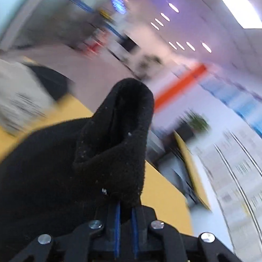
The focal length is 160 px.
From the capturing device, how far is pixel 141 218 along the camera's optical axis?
0.080m

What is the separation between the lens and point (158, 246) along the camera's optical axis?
0.060 meters

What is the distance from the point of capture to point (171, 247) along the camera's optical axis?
55 mm

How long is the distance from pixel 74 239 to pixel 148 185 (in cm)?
72.7

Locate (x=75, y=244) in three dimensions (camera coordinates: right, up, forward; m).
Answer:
(-0.024, -0.048, 0.055)

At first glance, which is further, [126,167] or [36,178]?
[36,178]

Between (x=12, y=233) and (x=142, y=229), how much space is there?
0.159 meters

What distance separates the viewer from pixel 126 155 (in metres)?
0.083

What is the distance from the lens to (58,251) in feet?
0.174

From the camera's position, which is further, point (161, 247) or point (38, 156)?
point (38, 156)

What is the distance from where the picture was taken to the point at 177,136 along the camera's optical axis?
2747 mm

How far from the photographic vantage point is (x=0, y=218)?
123 mm

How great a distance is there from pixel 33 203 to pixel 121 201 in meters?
0.099

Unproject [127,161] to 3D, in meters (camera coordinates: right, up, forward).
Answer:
(-0.001, -0.016, 0.083)

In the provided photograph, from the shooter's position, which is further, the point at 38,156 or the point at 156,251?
the point at 38,156

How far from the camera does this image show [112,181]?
0.287 ft

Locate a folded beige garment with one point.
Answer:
[7, 96]
